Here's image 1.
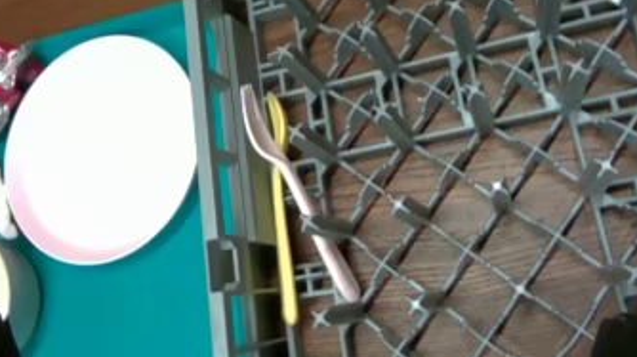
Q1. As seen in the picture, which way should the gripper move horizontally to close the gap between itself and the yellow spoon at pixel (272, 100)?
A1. Left

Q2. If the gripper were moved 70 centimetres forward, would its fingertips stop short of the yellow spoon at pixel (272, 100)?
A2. No

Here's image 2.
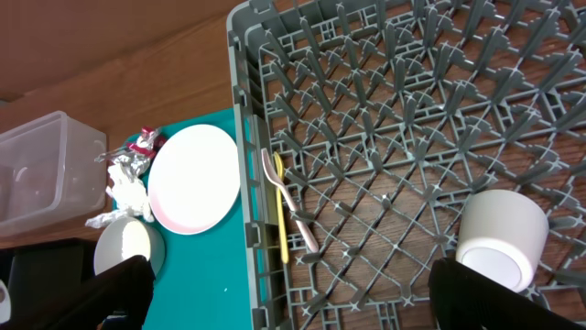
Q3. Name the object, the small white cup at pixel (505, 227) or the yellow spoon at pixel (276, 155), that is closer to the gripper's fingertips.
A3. The small white cup

